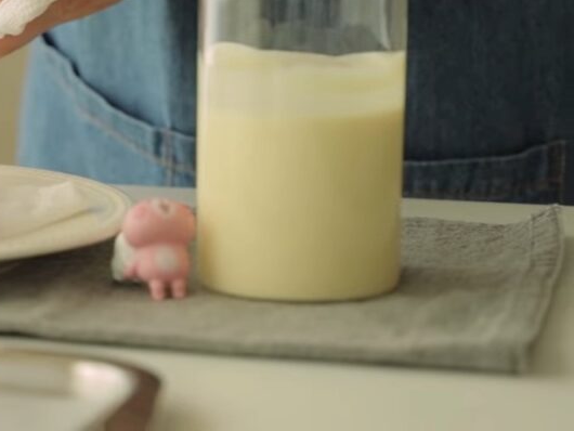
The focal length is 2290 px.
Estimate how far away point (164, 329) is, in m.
0.81
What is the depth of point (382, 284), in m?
0.85
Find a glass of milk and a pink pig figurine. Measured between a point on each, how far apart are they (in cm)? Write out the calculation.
Glass of milk: pixel (300, 129), depth ≈ 84.5 cm
Pink pig figurine: pixel (155, 247), depth ≈ 85.0 cm
Difference across the image ≈ 6.9 cm
Depth difference = 85.0 - 84.5 = 0.5 cm
Distance = √(difference across the image² + depth difference²) = √(6.9² + 0.5²) = 6.9 cm
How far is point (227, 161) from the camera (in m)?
0.86
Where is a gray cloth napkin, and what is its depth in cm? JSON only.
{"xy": [83, 300], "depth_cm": 84.4}
